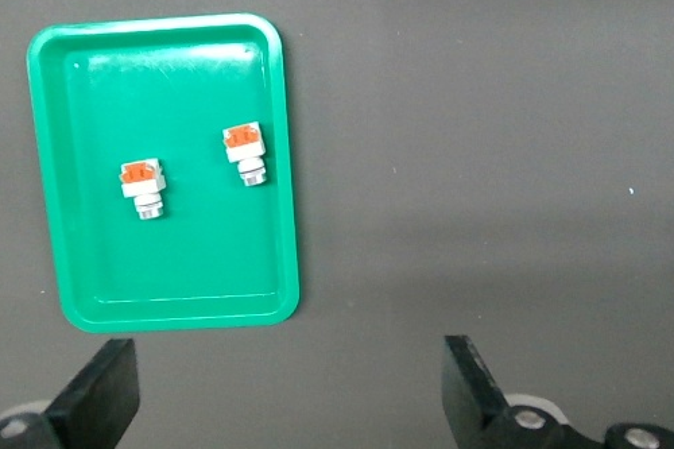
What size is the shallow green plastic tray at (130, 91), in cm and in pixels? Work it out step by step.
True size ≈ 33.4 cm
Opposite edges: (152, 19), (174, 328)
Size in pixels = √((174 − 152)² + (328 − 19)²) = 310 px
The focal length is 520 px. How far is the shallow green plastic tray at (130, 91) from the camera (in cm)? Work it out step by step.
Depth = focal length × true size / size in pixels = 520 × 33.4 / 310 = 56.0 cm
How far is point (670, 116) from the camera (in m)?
0.560
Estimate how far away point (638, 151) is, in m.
0.567
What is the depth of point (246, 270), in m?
0.593
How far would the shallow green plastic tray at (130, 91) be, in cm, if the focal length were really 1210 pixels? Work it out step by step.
Depth = focal length × true size / size in pixels = 1210 × 33.4 / 310 = 130.4 cm
